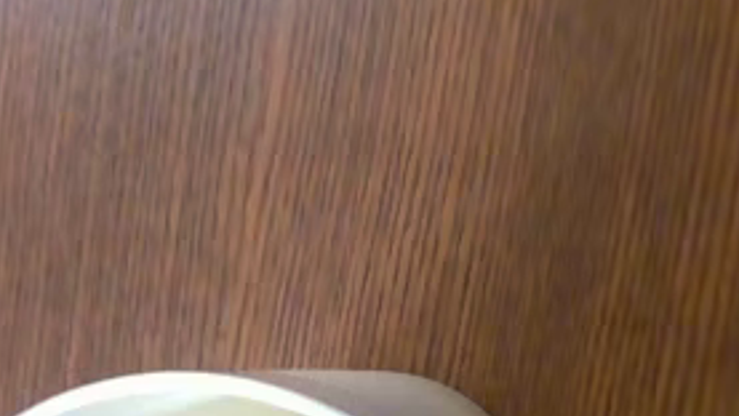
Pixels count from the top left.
the spot at (281, 78) z-depth (m) ... 0.183
the spot at (252, 68) z-depth (m) ... 0.185
the spot at (201, 281) z-depth (m) ... 0.184
the spot at (420, 313) z-depth (m) ... 0.171
the spot at (726, 396) z-depth (m) ... 0.154
